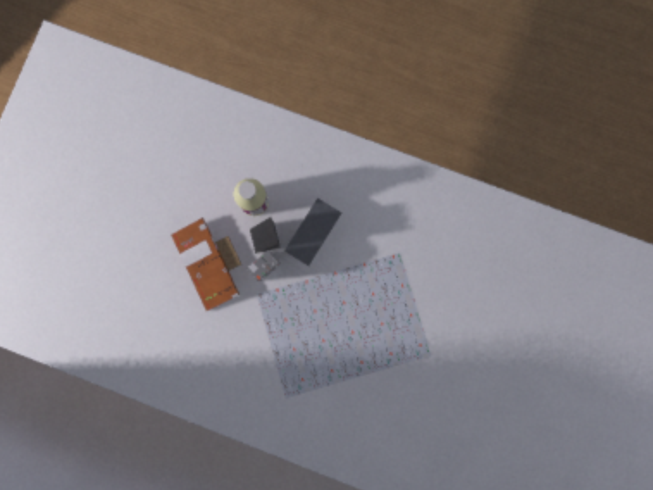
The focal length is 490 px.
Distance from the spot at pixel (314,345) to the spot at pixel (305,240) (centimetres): 20.8
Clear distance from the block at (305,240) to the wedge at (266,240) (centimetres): 1.2
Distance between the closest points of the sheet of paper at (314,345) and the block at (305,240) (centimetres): 2.4
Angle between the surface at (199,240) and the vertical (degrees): 77
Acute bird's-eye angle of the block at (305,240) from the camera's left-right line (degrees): 58
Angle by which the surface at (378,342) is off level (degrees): 0
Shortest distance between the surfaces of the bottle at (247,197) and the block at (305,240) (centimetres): 7.6
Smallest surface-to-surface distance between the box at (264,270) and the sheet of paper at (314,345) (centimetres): 2.2
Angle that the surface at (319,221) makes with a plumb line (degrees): 90
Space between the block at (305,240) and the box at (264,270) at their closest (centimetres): 2.2
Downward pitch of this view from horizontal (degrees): 85
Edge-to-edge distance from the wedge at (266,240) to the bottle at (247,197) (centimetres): 2.2
